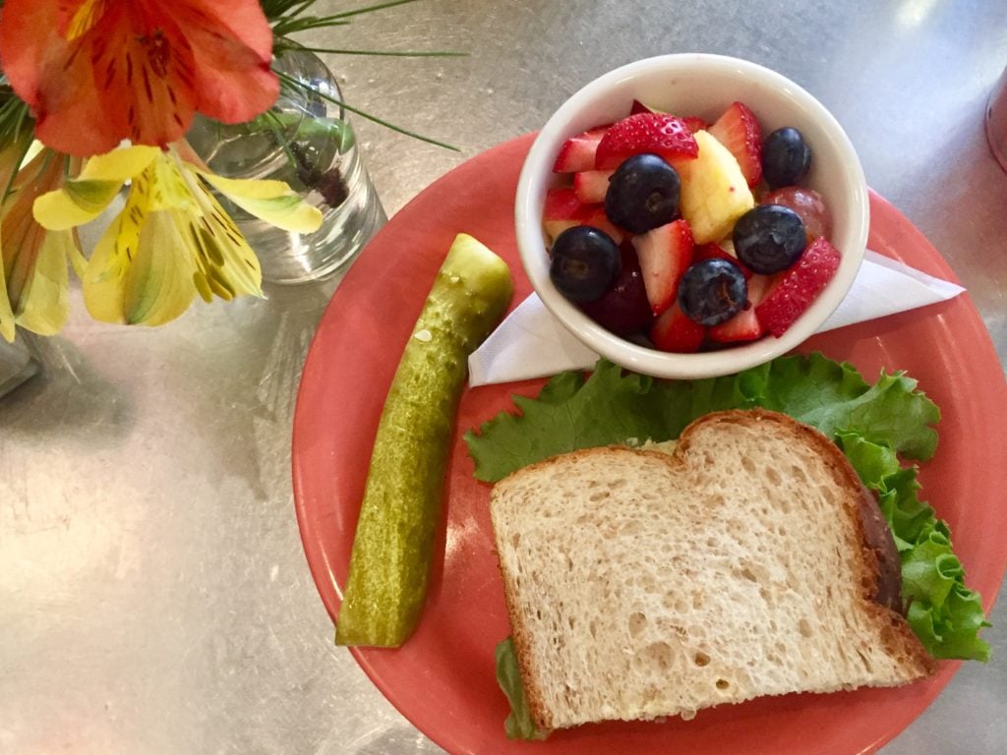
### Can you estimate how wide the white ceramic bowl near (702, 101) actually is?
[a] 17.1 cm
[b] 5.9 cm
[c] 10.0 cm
[c] 10.0 cm

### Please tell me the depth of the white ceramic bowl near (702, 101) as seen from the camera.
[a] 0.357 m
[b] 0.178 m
[a] 0.357 m

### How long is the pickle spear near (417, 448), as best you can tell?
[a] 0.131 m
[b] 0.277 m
[a] 0.131 m

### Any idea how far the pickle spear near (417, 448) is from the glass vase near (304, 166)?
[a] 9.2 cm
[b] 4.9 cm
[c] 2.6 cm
[a] 9.2 cm

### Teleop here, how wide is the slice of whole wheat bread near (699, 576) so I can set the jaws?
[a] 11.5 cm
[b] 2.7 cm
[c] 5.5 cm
[a] 11.5 cm

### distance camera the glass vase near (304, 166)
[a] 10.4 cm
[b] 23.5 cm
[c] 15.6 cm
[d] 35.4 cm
[d] 35.4 cm

